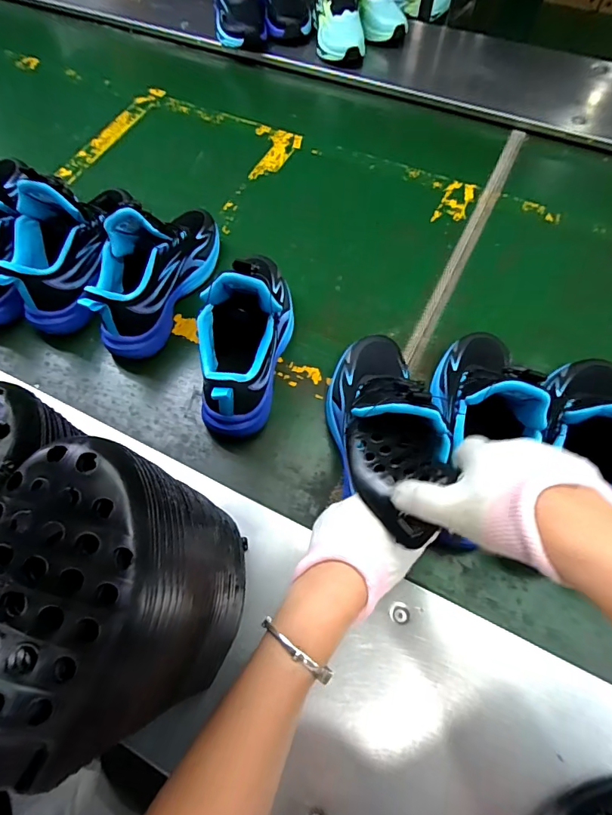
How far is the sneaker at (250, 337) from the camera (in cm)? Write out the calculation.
Edges: (245, 258), (245, 438)
Real span across the line of sight ≈ 20.6 cm
Span in the image = 438 - 258 = 180 px
Focal length ≈ 440 px
Distance = focal length × real span / span in the image = 440 × 20.6 / 180 = 50.4 cm
